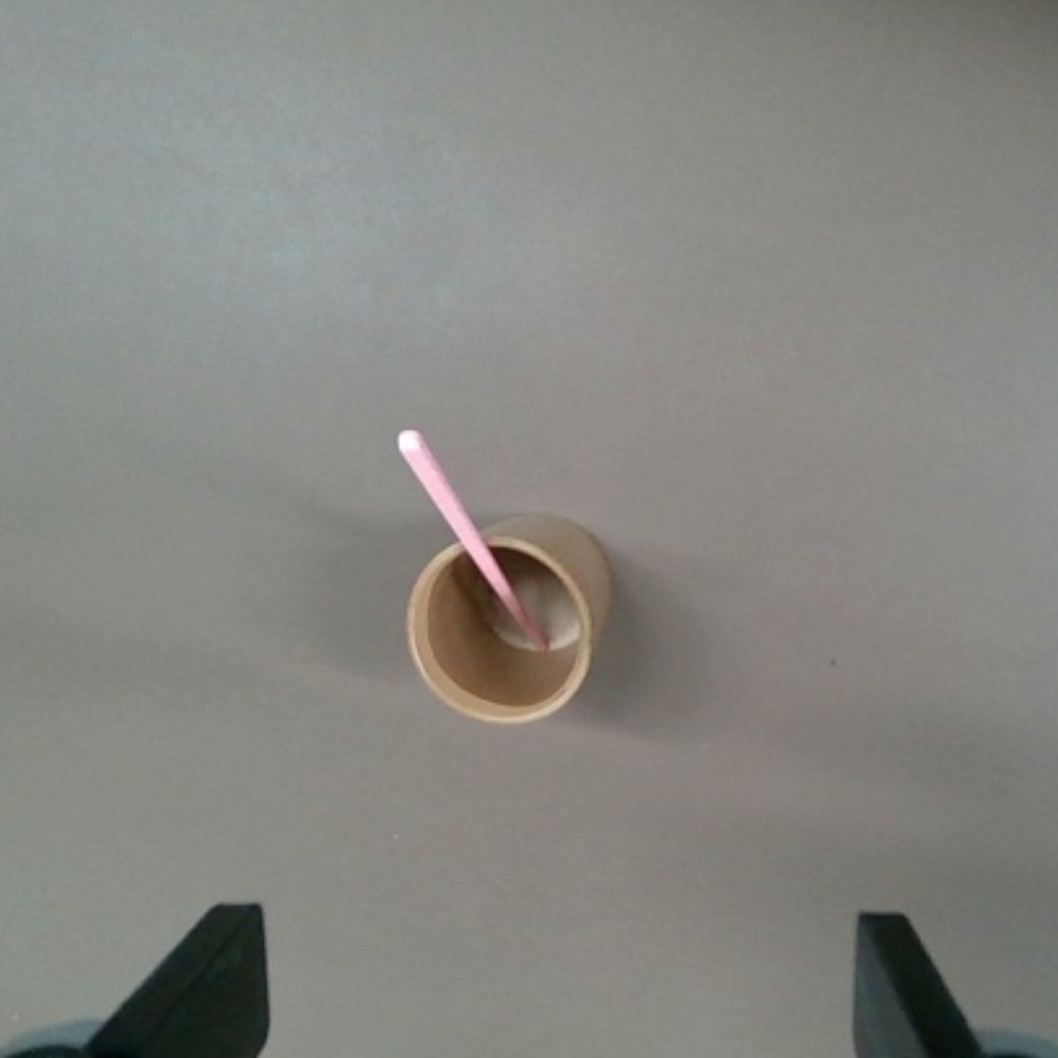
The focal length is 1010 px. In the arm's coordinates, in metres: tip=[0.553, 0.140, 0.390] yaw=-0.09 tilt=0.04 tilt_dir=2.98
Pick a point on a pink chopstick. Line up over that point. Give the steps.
Pink chopstick: pixel (413, 447)
Where the gripper would land: (641, 597)
Gap right in the picture ≈ -0.073 m
Gap up in the picture ≈ 0.082 m
Picture right, in the arm's axes = (cos(yaw), sin(yaw)) = (cos(-0.09), sin(-0.09)) = (0.996, -0.090)
Picture up, in the arm's axes = (-sin(yaw), cos(yaw)) = (0.090, 0.996)
Move = gap right × picture right + gap up × picture up = -0.073 × (0.996, -0.090) + 0.082 × (0.090, 0.996) = (-0.065, 0.088) m
Goal = tip + move = (0.553, 0.140) + (-0.065, 0.088) = (0.488, 0.228) m
Distance to move = √((-0.065)² + 0.088²) = 0.109 m
Already lined up (within 0.02 m)? 0.109 ≥ 0.02, so no
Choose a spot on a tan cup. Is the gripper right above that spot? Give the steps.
Tan cup: pixel (478, 657)
Where the gripper would land: (641, 597)
Gap right in the picture ≈ -0.079 m
Gap up in the picture ≈ -0.021 m
Picture right, in the arm's axes = (cos(yaw), sin(yaw)) = (cos(-0.09), sin(-0.09)) = (0.996, -0.090)
Picture up, in the arm's axes = (-sin(yaw), cos(yaw)) = (0.090, 0.996)
Move = gap right × picture right + gap up × picture up = -0.079 × (0.996, -0.090) + (-0.021) × (0.090, 0.996) = (-0.081, -0.014) m
Goal = tip + move = (0.553, 0.140) + (-0.081, -0.014) = (0.472, 0.126) m
Distance to move = √((-0.081)² + (-0.014)²) = 0.082 m
Lined up (within 0.02 m)? 0.082 ≥ 0.02, so no
